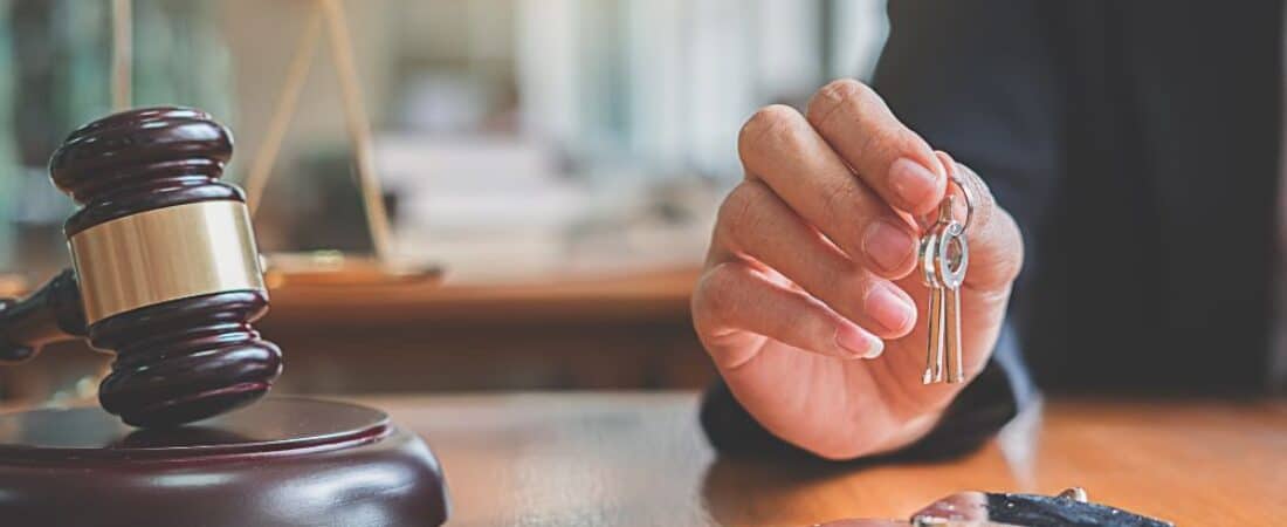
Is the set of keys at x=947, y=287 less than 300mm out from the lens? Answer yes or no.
no
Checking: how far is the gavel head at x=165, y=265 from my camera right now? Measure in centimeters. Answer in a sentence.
The estimated depth of the gavel head at x=165, y=265 from the camera is 66.8cm.
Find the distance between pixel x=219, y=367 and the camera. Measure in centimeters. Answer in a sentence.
Measured from the camera, pixel x=219, y=367 is 67.1cm away.
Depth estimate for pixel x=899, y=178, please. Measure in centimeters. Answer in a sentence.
Along the camera's viewing axis, pixel x=899, y=178 is 65.5cm out.
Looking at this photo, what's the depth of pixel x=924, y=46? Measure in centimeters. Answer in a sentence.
The z-distance from the camera to pixel x=924, y=46 is 96.1cm.
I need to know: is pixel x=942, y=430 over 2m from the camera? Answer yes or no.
no
